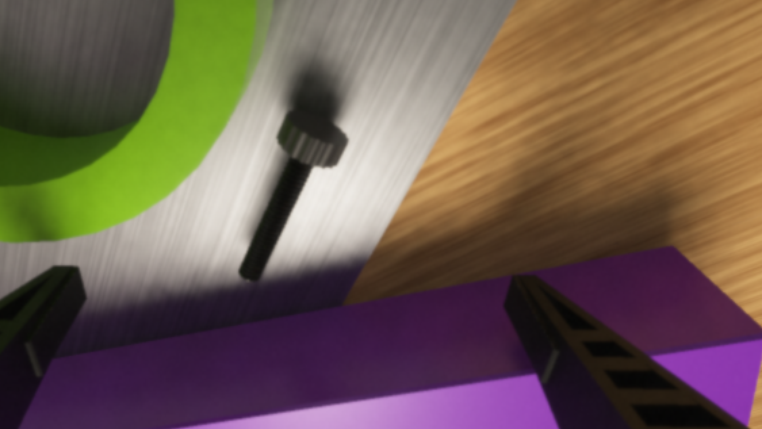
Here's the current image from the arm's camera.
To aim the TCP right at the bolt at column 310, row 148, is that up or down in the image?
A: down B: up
B: up
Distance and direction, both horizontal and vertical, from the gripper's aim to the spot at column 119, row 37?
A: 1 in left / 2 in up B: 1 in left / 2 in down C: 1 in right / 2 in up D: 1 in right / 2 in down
A: 1 in left / 2 in up
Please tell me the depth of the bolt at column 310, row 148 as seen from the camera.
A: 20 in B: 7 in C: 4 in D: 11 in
C: 4 in
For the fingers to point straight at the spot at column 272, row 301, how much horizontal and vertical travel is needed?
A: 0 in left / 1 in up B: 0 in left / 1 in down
B: 0 in left / 1 in down
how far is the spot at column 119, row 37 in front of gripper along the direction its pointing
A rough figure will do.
1 in
